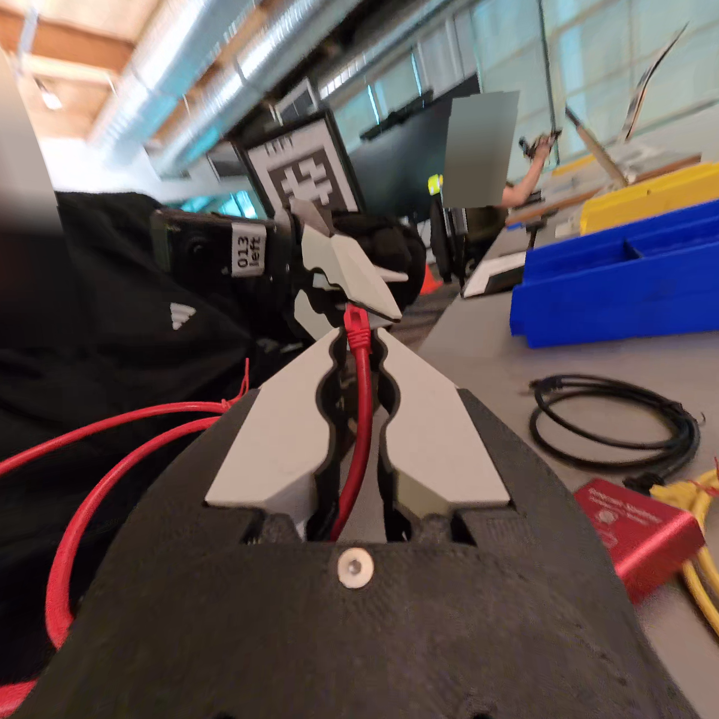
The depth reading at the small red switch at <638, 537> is one hundred sixty-eight millimetres.
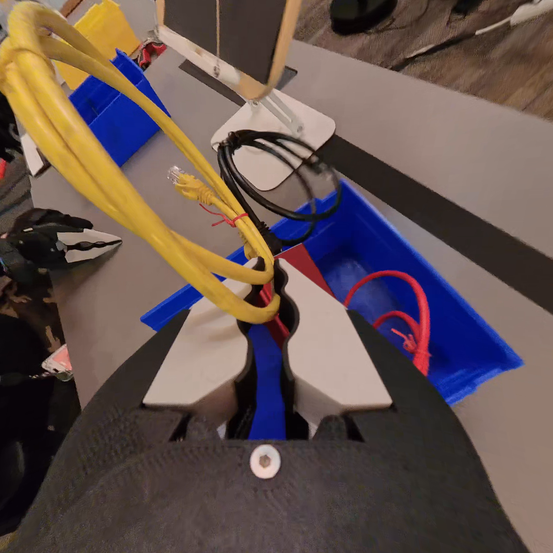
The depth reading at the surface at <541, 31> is one thousand one hundred fifty-nine millimetres.
